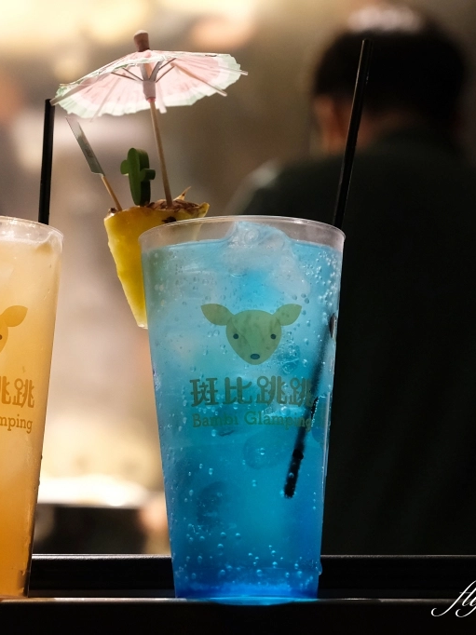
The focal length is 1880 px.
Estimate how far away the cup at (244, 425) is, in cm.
83.7
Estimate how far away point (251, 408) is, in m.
0.791
